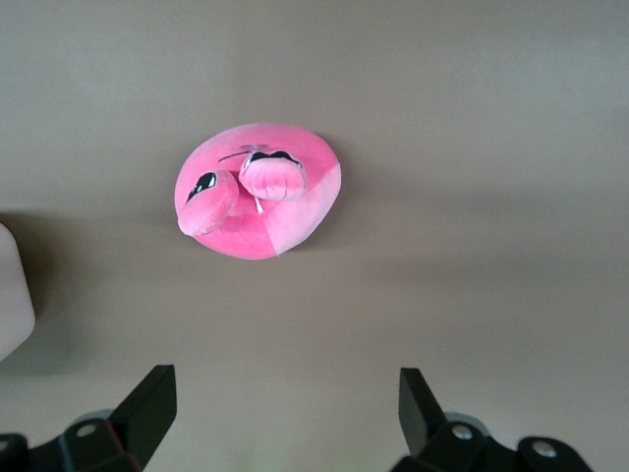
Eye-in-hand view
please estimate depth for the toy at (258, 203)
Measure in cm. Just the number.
33.9
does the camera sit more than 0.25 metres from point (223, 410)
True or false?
True.
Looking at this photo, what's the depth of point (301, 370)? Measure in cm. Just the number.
57.3
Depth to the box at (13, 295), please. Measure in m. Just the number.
0.494
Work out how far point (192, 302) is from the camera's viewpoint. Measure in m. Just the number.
0.543
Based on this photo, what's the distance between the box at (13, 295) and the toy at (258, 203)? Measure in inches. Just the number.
15.6
